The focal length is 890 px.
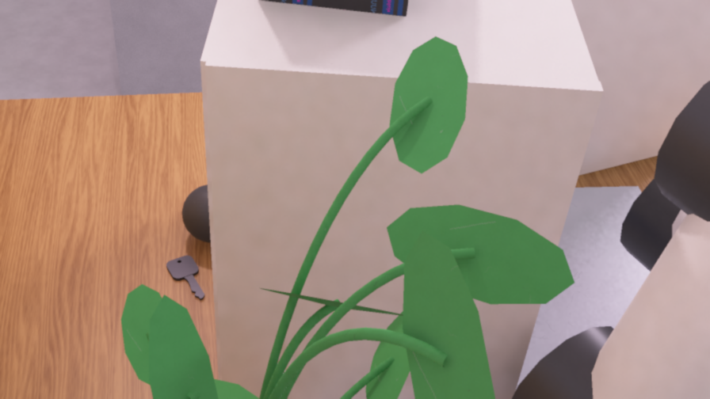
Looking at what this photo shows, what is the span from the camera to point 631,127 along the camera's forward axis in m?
0.98

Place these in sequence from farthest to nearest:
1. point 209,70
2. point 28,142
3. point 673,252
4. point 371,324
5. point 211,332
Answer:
point 28,142 > point 211,332 > point 371,324 > point 673,252 > point 209,70

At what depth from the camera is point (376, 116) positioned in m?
0.53

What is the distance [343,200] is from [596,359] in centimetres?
31.5

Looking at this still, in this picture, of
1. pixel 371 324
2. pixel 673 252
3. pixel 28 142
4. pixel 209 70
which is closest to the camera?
pixel 209 70

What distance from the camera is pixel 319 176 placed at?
1.820ft

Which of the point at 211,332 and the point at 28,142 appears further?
the point at 28,142

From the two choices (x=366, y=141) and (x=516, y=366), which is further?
(x=516, y=366)

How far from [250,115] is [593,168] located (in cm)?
57.4

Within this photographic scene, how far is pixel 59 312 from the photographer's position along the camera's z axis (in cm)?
79.9

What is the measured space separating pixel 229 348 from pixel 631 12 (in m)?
0.51

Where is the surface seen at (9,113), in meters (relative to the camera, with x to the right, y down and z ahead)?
(-0.394, -0.098, 1.018)

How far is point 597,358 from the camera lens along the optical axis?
0.60m

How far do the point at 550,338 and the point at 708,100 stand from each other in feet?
1.18

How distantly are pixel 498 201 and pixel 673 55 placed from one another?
462 millimetres

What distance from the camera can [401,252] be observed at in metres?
0.35

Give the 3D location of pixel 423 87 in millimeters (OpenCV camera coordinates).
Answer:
(29, -48, 384)

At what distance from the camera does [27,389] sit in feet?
2.41

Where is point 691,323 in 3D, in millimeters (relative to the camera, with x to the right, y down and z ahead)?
(199, 73, 528)

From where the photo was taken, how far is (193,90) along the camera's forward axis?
2199mm

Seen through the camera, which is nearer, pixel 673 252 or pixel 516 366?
pixel 673 252

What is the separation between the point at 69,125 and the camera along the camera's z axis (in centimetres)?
100.8

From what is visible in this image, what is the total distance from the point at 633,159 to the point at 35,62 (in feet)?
6.12
